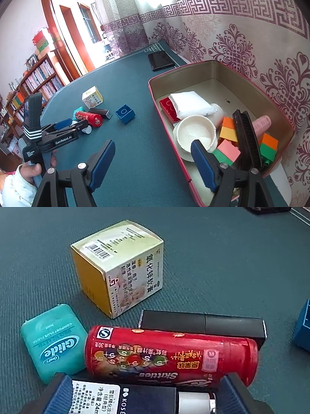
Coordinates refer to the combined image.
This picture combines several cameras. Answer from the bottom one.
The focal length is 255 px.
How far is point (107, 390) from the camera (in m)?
0.123
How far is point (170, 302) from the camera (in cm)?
19.3
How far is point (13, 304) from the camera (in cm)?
19.5
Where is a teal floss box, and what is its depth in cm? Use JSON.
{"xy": [55, 343], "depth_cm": 14.9}
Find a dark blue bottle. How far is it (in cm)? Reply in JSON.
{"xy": [144, 407], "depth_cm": 11.8}
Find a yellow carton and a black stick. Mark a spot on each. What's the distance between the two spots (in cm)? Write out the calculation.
Yellow carton: pixel (121, 266), depth ≈ 15.6 cm
Black stick: pixel (202, 322), depth ≈ 15.6 cm
Difference across the image ≈ 6.1 cm
Depth difference = 15.6 - 15.6 = 0.0 cm
Total distance = √(difference across the image² + depth difference²) = √(6.1² + 0.0²) = 6.1 cm
